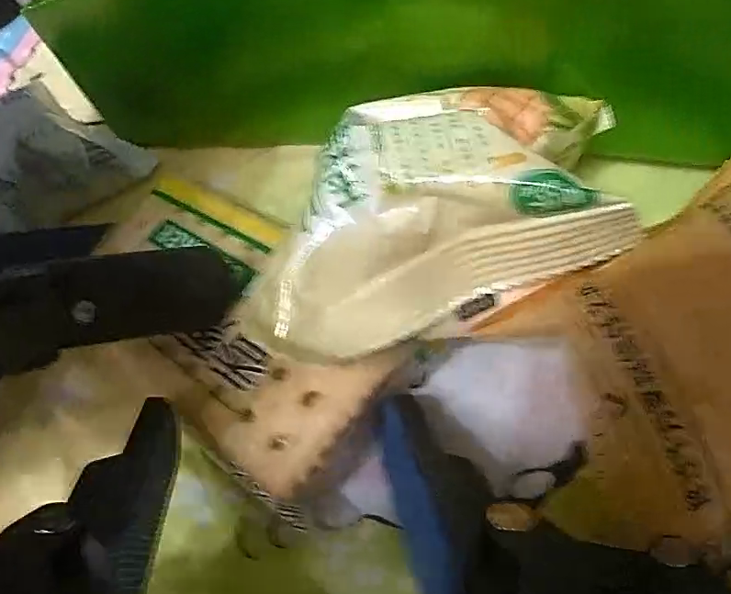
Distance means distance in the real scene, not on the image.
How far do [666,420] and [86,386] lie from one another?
0.459 ft

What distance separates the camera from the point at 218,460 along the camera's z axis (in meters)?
0.111

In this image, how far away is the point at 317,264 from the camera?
0.341 ft

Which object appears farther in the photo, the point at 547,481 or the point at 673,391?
the point at 547,481

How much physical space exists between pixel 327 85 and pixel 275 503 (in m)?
0.107

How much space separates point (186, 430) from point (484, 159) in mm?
82

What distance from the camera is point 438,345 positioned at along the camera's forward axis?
0.414ft

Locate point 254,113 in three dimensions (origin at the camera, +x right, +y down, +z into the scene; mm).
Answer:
(-33, -56, 165)

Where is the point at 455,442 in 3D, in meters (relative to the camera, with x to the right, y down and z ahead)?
(0.019, 0.029, 0.112)

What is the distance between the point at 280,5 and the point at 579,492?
12.8 centimetres

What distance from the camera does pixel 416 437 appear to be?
0.103 m

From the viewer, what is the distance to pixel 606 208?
0.309ft

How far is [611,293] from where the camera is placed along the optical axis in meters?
0.087

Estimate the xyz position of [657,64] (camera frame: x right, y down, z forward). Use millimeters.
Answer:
(69, -51, 110)

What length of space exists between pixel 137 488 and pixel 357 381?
4.8cm

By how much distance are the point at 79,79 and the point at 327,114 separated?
91 mm

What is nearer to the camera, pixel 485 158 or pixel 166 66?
pixel 485 158

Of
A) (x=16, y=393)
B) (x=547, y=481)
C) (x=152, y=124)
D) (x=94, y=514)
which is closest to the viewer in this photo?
(x=94, y=514)

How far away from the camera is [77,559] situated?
0.065 meters

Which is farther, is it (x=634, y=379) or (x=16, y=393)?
(x=16, y=393)

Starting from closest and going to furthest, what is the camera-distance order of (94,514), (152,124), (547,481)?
(94,514), (547,481), (152,124)

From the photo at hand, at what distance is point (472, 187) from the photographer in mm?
99

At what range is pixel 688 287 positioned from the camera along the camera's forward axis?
8.4cm
